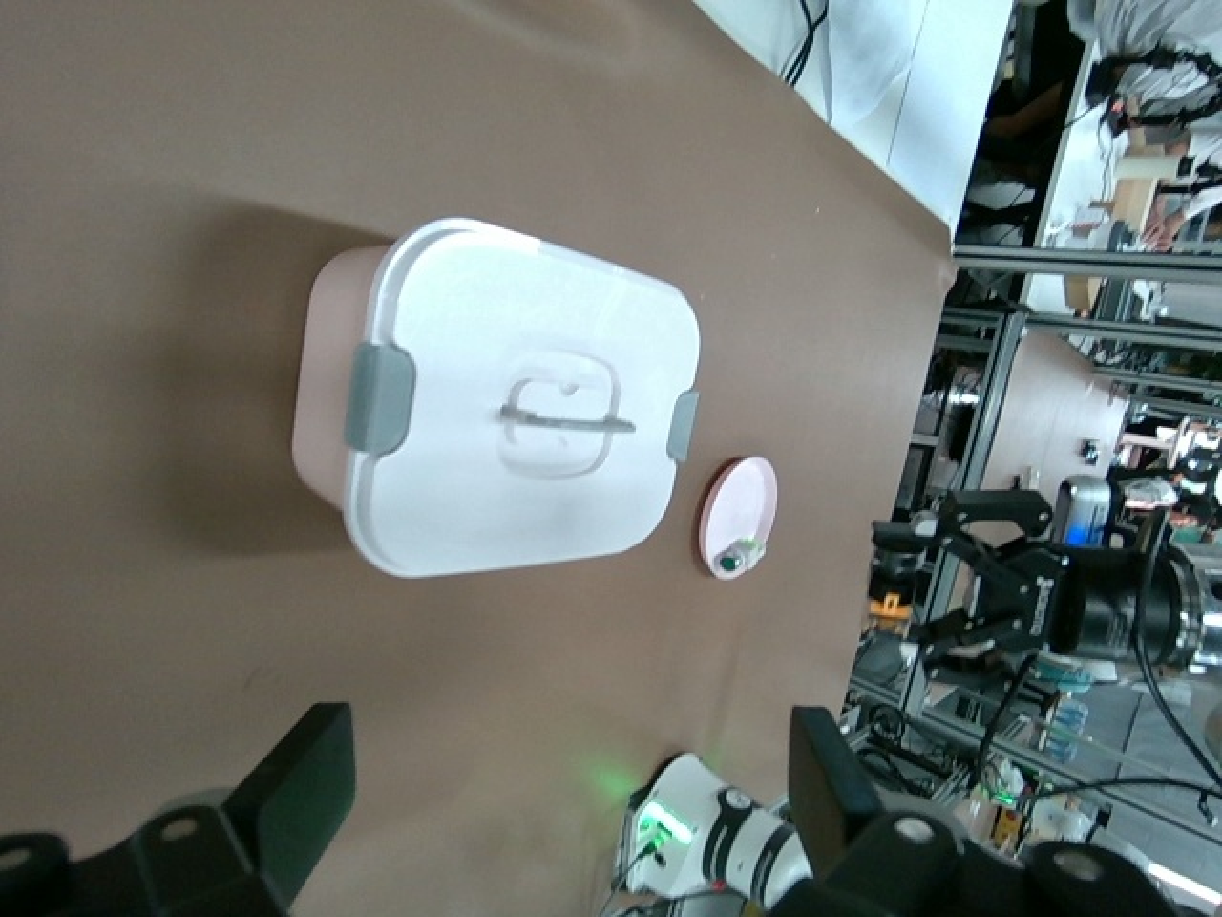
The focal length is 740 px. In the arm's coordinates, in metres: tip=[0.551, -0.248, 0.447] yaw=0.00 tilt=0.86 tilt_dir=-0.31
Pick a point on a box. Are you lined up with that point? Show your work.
Box: pixel (516, 423)
Where the gripper would land, going straight down: (60, 421)
Offset right in the picture ≈ 0.237 m
Offset up in the picture ≈ -0.026 m
Picture right, in the arm's axes = (cos(yaw), sin(yaw)) = (cos(0.00), sin(0.00)) = (1.000, 0.000)
Picture up, in the arm's axes = (-sin(yaw), cos(yaw)) = (0.000, 1.000)
Move = offset right × picture right + offset up × picture up = 0.237 × (1.000, 0.000) + (-0.026) × (0.000, 1.000) = (0.237, -0.026) m
New position = tip + move = (0.551, -0.248) + (0.237, -0.026) = (0.788, -0.274) m
Distance to move = √(0.237² + (-0.026)²) = 0.238 m
Lined up (within 0.02 m)? 0.238 ≥ 0.02, so no
